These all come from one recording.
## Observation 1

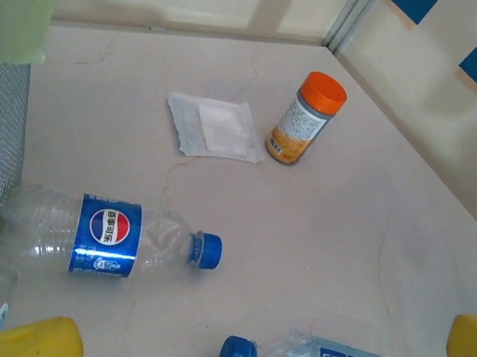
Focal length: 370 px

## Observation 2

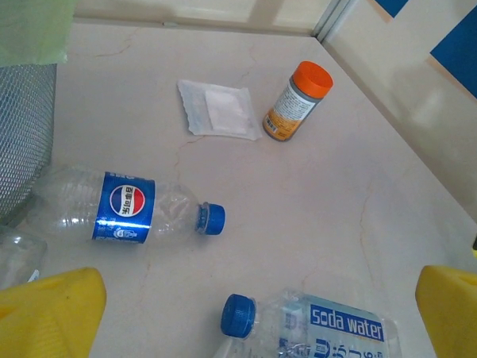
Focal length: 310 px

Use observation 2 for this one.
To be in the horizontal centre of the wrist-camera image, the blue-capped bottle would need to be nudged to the right.
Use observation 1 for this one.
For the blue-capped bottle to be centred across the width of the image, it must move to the right.
